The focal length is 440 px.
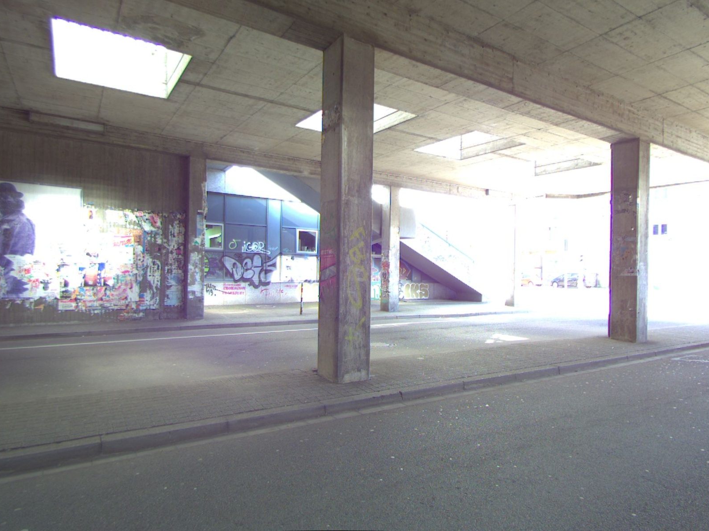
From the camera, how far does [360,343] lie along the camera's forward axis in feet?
28.1

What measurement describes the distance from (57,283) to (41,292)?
368 millimetres

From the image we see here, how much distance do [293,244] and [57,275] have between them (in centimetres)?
887

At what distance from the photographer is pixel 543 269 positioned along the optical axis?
54.2m

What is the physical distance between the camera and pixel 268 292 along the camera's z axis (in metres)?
17.3

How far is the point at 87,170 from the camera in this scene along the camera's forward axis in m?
10.8

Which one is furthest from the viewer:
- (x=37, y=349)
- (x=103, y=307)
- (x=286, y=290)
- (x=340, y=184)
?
(x=286, y=290)

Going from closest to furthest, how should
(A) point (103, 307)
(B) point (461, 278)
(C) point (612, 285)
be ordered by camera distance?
(C) point (612, 285) < (A) point (103, 307) < (B) point (461, 278)

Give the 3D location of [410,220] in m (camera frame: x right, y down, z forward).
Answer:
(2.20, -1.71, 17.33)

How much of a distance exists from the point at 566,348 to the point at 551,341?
862mm

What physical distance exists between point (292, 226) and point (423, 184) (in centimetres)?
548

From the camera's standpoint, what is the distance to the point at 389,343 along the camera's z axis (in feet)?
28.4

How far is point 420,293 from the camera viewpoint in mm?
21725

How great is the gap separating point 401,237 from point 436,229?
4218 mm

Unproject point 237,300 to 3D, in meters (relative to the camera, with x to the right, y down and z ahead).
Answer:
(-4.50, 1.28, 16.55)

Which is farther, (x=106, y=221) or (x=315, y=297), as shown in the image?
(x=106, y=221)

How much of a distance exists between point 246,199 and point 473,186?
30.7 feet

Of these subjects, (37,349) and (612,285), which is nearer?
(37,349)

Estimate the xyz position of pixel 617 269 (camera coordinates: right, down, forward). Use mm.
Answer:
(5499, 87, 9362)

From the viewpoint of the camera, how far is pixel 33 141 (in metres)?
10.2

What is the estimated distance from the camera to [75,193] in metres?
10.7

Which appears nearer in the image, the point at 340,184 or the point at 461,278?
the point at 340,184

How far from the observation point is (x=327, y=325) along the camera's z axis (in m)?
5.29
